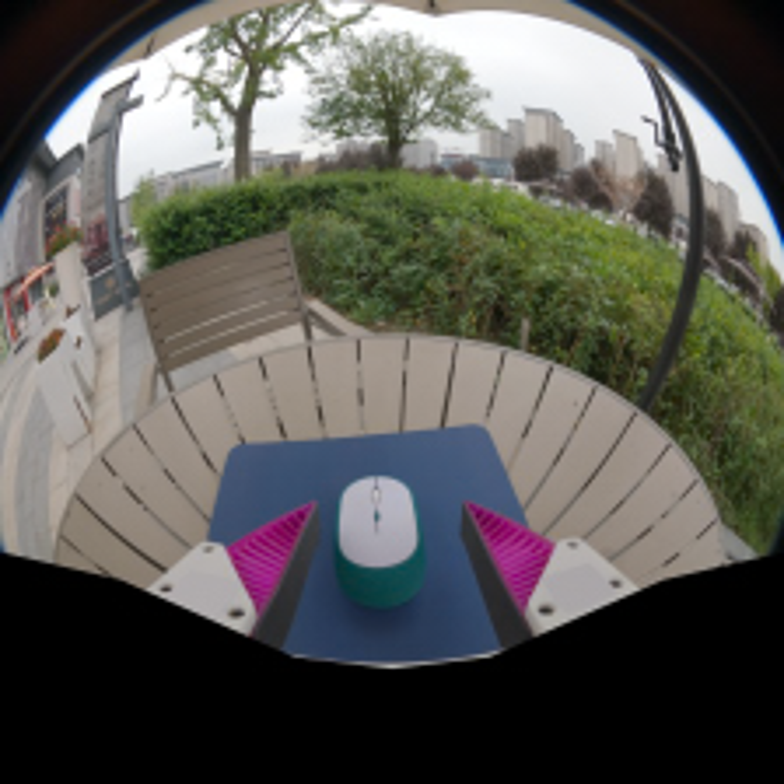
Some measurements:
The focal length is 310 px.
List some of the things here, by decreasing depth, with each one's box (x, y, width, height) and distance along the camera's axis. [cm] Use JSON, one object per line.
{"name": "brown slatted chair", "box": [136, 231, 210, 185], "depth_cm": 69.3}
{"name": "blue mouse pad", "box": [210, 427, 315, 235], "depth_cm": 15.7}

